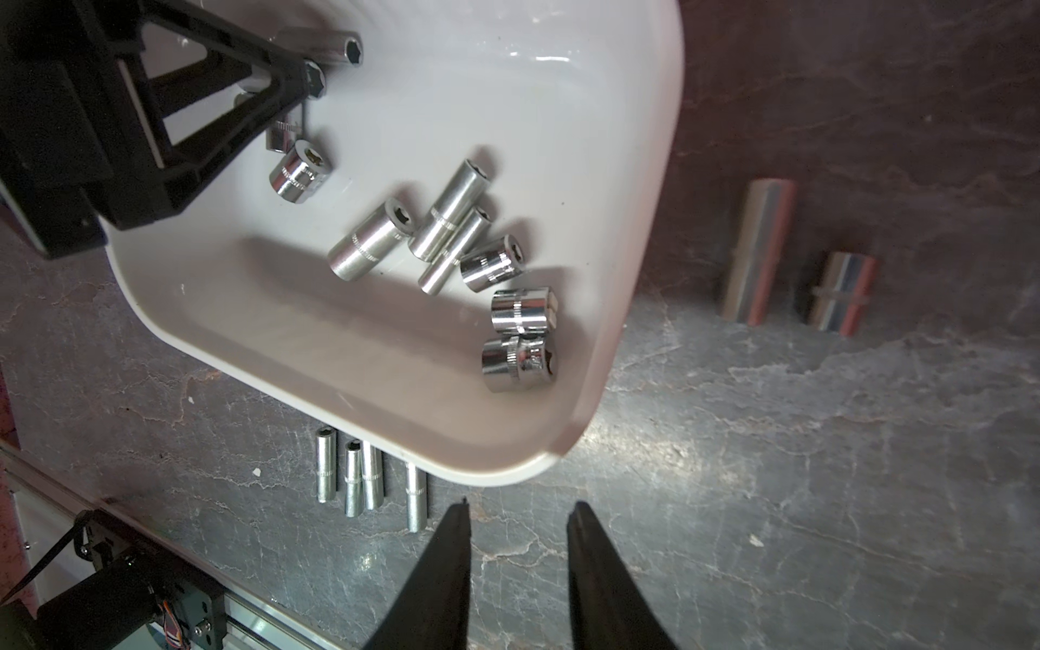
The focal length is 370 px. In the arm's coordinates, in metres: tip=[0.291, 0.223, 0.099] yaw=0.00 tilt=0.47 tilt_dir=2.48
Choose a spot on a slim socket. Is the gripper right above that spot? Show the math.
Slim socket: at (474, 226)
Going straight down, the gripper lands at: (547, 469)
Offset right in the picture ≈ -0.053 m
Offset up in the picture ≈ 0.077 m
Picture right, in the arm's axes = (cos(yaw), sin(yaw)) = (cos(0.00), sin(0.00)) = (1.000, 0.000)
Picture up, in the arm's axes = (-sin(yaw), cos(yaw)) = (0.000, 1.000)
Move = offset right × picture right + offset up × picture up = -0.053 × (1.000, 0.000) + 0.077 × (0.000, 1.000) = (-0.053, 0.077) m
New position = tip + move = (0.291, 0.223) + (-0.053, 0.077) = (0.238, 0.300) m
Length of the move = √((-0.053)² + 0.077²) = 0.093 m
Lined up (within 0.02 m)? 0.093 ≥ 0.02, so no
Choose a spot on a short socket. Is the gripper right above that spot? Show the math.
Short socket: at (388, 226)
Going straight down, the gripper lands at: (547, 469)
Offset right in the picture ≈ -0.099 m
Offset up in the picture ≈ 0.077 m
Picture right, in the arm's axes = (cos(yaw), sin(yaw)) = (cos(0.00), sin(0.00)) = (1.000, 0.000)
Picture up, in the arm's axes = (-sin(yaw), cos(yaw)) = (0.000, 1.000)
Move = offset right × picture right + offset up × picture up = -0.099 × (1.000, 0.000) + 0.077 × (0.000, 1.000) = (-0.099, 0.077) m
New position = tip + move = (0.291, 0.223) + (-0.099, 0.077) = (0.192, 0.300) m
Length of the move = √((-0.099)² + 0.077²) = 0.125 m
Lined up (within 0.02 m)? 0.125 ≥ 0.02, so no
